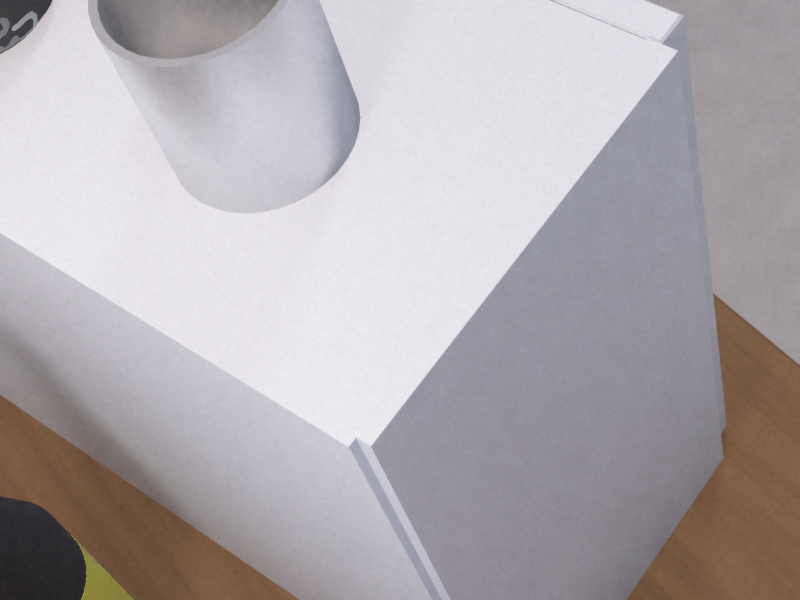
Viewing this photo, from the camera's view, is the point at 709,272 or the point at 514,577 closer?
the point at 514,577

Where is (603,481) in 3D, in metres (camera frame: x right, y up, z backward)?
(0.082, -0.073, -0.648)

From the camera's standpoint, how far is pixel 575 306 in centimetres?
54.7

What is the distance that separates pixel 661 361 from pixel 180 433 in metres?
0.192

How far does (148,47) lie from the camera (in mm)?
522

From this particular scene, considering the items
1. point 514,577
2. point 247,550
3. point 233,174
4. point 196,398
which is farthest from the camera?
point 247,550

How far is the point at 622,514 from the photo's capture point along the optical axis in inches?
27.02

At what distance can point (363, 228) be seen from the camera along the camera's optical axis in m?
0.513

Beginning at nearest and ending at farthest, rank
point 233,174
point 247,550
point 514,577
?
1. point 233,174
2. point 514,577
3. point 247,550

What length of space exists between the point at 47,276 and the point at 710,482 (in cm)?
35.7

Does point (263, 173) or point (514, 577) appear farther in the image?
point (514, 577)

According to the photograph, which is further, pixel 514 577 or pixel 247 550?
pixel 247 550

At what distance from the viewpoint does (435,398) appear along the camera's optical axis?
1.610 feet

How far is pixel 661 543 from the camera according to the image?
29.60 inches

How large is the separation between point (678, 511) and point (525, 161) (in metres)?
0.292

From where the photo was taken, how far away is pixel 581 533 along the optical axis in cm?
65.4

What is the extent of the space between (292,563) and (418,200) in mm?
250

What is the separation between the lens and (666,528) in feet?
2.453

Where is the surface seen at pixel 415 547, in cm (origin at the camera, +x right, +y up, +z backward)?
(0.5, -8.3, -54.1)

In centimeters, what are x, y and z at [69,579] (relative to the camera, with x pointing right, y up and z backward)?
(-13.7, -11.6, -66.6)

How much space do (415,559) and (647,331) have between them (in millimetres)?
135

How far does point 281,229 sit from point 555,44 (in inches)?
4.35

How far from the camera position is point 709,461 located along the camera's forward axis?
0.756 meters
